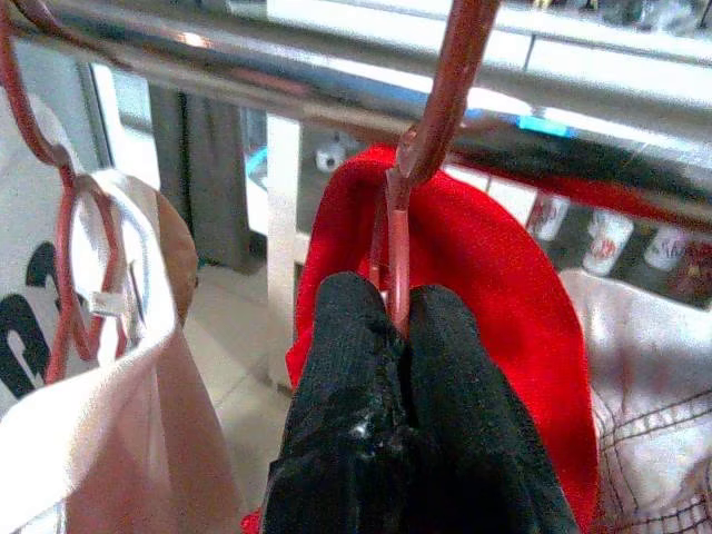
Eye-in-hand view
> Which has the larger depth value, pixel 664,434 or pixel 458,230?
pixel 664,434
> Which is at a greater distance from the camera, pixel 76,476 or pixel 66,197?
pixel 66,197
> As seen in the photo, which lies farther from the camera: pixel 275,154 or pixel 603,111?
pixel 275,154
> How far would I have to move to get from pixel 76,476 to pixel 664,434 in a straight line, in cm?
20.6 centimeters
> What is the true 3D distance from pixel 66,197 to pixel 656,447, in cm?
25.6 centimeters
